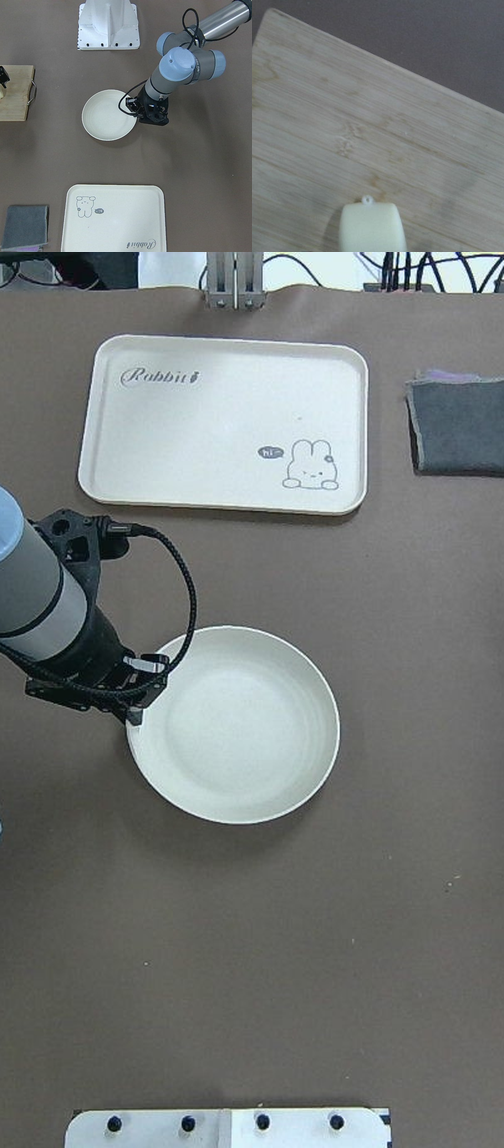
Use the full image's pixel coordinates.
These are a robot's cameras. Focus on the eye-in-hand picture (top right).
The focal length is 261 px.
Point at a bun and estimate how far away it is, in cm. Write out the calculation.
Pixel: (371, 226)
Opposite edges: (339, 223), (401, 223)
Size in pixels = 401 - 339 = 62 px
Real size: about 3.6 cm
Distance from the camera = focal length * real size / size in pixels = 261 * 3.6 / 62 = 15.2 cm
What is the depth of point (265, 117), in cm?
16.8
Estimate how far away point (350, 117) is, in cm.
16.9
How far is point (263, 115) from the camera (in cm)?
16.8
